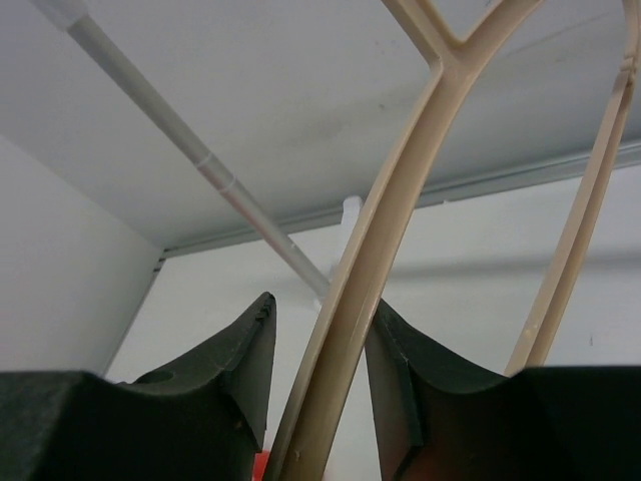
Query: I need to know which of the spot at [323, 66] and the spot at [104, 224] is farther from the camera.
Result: the spot at [104, 224]
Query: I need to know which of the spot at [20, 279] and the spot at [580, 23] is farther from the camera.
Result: the spot at [20, 279]
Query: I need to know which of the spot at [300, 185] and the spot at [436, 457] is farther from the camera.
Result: the spot at [300, 185]
